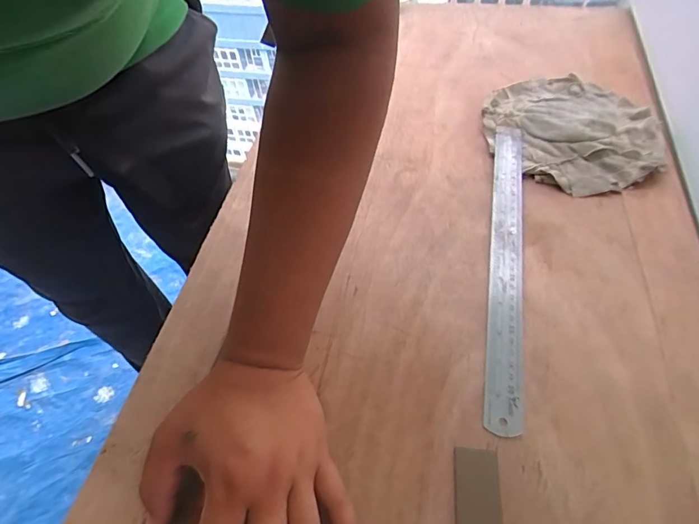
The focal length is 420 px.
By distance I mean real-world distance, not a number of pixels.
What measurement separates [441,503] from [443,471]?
0.019 metres

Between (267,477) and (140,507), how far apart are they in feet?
0.367

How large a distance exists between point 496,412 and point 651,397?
0.112 meters

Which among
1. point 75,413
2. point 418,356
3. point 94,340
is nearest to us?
point 418,356

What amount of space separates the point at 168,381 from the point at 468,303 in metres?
0.250

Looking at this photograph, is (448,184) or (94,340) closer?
(448,184)

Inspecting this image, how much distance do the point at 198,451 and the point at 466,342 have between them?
0.208 metres

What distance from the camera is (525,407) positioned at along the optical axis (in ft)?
0.979

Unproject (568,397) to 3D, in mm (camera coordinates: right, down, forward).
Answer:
(160, 99, 306)

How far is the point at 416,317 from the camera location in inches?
13.77

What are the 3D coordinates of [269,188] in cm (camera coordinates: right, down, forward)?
(-5.6, -5.1, 29.1)

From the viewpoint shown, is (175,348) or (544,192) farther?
(544,192)

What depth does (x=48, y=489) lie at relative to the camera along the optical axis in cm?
85.5

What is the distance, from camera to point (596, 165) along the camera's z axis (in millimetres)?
419

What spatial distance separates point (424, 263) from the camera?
1.242ft

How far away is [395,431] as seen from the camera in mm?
296

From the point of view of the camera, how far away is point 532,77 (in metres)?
0.523

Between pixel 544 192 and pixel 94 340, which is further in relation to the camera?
pixel 94 340

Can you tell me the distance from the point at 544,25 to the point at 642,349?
525 mm

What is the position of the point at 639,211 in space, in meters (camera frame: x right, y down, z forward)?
(0.273, -0.048, 0.393)

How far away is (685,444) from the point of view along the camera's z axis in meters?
0.280

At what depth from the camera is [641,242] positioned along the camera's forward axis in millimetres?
380

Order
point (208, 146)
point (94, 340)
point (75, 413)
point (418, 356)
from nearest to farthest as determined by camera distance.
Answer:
point (418, 356) → point (208, 146) → point (75, 413) → point (94, 340)
